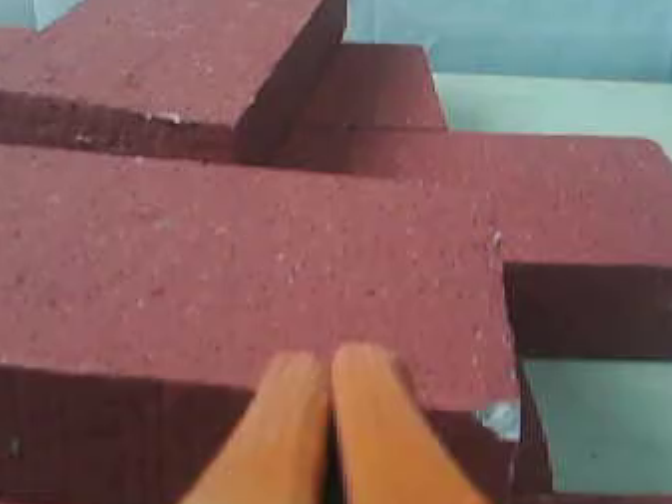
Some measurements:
The spot at pixel (631,110) is how far from the spot at pixel (300,279) in inches? Format: JSON
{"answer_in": 17.0}
Give a pixel on a raised brick, and its distance along the optical axis in inches. Format: JSON
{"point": [146, 265], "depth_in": 12.0}
